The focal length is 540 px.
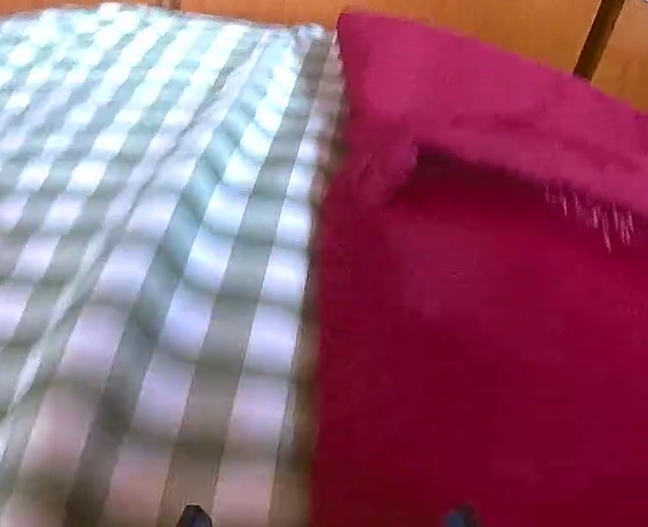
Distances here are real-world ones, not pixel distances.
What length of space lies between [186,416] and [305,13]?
0.41 metres

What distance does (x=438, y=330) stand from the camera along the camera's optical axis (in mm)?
173

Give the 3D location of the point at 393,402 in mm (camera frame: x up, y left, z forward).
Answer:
(-40, -20, 152)

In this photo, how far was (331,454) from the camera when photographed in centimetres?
13.8

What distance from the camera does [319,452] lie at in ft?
0.45

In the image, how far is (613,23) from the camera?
1.374ft

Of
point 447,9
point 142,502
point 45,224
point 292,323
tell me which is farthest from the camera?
point 447,9

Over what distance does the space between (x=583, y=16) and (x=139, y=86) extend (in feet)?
1.25

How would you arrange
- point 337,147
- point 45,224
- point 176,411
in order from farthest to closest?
point 337,147, point 45,224, point 176,411

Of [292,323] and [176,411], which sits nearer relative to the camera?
[176,411]

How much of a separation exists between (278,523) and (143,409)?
5.0cm

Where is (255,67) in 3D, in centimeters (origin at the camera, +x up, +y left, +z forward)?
(12.0, 4.0, 31.0)

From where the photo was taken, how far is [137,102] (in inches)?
11.42

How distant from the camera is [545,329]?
0.592 ft

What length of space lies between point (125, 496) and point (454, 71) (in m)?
0.27

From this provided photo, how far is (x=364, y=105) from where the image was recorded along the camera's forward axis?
0.27 meters

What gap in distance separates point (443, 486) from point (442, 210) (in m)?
0.12

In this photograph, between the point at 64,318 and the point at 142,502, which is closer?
the point at 142,502

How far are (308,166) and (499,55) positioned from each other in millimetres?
156

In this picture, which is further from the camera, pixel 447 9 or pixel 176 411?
pixel 447 9

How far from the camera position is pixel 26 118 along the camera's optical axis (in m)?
0.27

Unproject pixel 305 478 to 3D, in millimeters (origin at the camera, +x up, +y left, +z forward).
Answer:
(-56, 5, 134)

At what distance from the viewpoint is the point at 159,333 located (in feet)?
0.52
